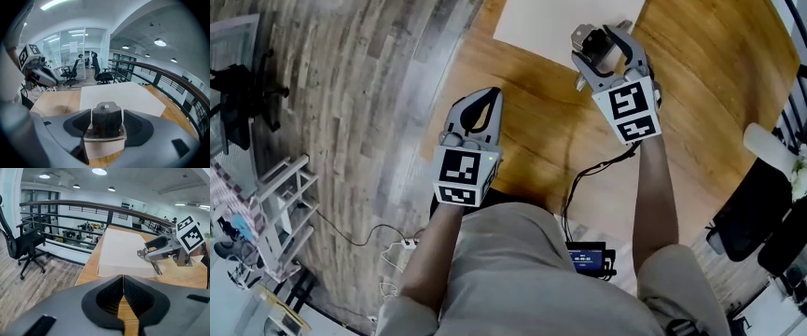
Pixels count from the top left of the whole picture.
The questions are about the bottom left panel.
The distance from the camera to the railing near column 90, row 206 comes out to 80.1 centimetres.
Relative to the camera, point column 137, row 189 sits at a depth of 384.7 centimetres.
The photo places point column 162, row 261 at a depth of 32.4 centimetres.
